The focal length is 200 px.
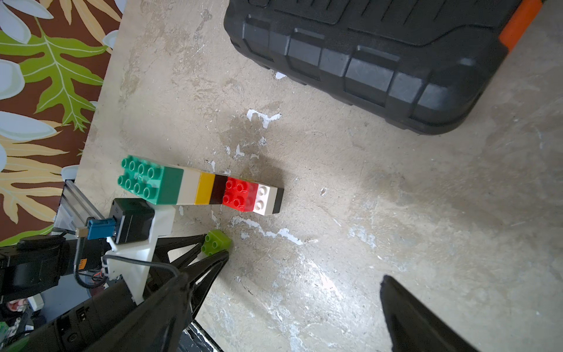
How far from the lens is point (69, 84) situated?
528 millimetres

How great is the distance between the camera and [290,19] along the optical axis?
194 mm

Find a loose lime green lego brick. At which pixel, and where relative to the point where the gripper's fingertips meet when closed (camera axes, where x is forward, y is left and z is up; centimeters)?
[216, 240], offset (19.0, 9.2, -3.8)

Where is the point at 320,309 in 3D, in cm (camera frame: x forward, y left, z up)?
(22.8, -4.6, -14.5)

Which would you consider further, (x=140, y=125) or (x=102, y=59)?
(x=102, y=59)

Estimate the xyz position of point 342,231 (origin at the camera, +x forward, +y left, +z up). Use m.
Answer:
(0.226, -0.071, -0.060)

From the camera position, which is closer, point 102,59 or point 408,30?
point 408,30

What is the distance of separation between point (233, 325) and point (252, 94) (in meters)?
0.32

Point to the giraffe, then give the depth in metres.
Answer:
(200, 188), 0.202 metres

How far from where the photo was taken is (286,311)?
246mm

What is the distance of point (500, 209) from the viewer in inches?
6.70

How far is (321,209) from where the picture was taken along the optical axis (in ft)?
0.78

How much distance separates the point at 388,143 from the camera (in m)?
0.21

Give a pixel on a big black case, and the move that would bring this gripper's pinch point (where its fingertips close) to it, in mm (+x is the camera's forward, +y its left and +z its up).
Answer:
[380, 55], offset (58, -77, 137)

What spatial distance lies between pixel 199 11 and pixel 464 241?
1.718ft

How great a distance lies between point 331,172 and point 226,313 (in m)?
0.24

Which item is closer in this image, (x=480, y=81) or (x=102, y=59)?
(x=480, y=81)

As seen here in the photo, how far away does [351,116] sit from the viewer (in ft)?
0.77

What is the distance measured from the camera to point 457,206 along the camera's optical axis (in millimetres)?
183

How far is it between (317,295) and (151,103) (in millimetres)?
468
